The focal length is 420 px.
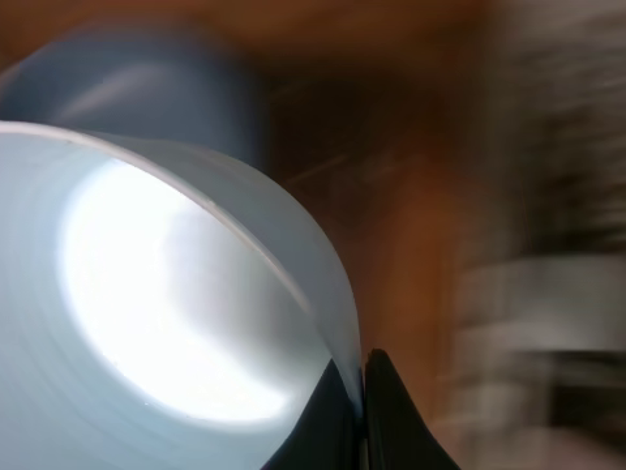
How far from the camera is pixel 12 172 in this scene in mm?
121

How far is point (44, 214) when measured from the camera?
135 millimetres

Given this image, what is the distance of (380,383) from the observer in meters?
0.075

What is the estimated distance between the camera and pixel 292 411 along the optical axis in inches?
5.49

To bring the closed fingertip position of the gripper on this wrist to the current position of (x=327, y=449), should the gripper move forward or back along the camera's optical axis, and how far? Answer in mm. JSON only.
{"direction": "back", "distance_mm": 38}

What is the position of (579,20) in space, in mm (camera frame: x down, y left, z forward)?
(-151, -188, 280)

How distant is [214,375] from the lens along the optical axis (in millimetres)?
147

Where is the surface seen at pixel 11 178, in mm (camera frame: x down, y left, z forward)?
(-15, 82, 122)

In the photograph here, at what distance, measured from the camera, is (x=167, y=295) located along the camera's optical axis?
5.80 inches

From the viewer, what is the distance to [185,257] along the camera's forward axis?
0.473ft

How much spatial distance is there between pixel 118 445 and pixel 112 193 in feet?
0.265

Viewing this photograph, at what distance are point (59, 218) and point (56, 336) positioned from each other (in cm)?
4.0

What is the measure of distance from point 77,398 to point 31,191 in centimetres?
6.8

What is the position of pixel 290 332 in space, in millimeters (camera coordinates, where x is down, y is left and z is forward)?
(32, 7, 141)

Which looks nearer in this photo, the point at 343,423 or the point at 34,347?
the point at 343,423

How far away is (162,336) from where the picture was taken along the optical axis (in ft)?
0.486

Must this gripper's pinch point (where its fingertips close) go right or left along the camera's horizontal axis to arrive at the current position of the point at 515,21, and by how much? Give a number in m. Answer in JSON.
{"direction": "right", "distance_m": 0.136}

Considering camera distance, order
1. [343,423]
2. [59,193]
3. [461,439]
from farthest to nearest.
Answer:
1. [461,439]
2. [59,193]
3. [343,423]

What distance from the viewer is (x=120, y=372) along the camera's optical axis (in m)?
0.151

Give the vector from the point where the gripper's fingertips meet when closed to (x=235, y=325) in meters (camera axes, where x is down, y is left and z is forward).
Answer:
(-0.004, 0.034, 0.050)

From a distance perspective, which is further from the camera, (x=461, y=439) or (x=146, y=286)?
(x=461, y=439)

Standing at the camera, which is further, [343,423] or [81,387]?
[81,387]

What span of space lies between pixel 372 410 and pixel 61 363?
0.122 meters

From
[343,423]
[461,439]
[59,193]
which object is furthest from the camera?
[461,439]

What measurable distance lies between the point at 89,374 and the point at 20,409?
20mm

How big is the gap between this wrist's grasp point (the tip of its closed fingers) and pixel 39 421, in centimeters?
10.4
